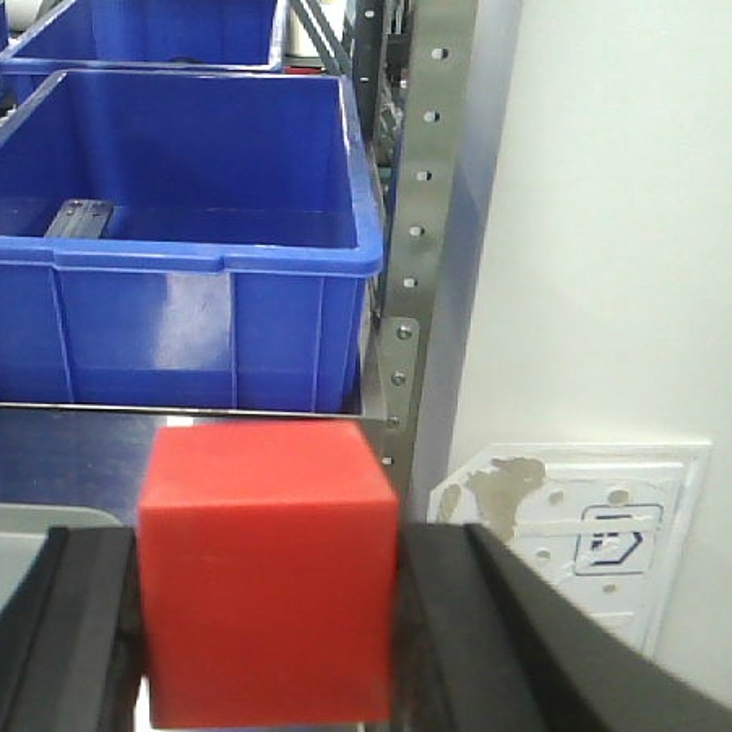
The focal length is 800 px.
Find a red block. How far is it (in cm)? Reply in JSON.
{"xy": [270, 586], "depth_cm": 10.6}
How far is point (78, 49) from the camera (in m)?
1.21
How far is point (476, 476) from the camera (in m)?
0.88
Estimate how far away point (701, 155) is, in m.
0.74
